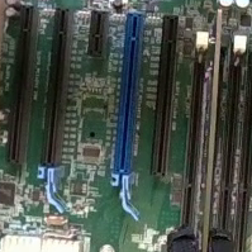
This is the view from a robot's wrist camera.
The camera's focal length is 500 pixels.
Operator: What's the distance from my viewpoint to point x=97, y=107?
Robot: 0.288 metres
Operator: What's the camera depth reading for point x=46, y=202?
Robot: 0.291 metres
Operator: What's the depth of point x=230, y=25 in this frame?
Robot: 0.282 metres
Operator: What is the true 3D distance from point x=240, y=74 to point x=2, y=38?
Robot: 0.138 metres
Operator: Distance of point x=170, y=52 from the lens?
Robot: 0.275 metres
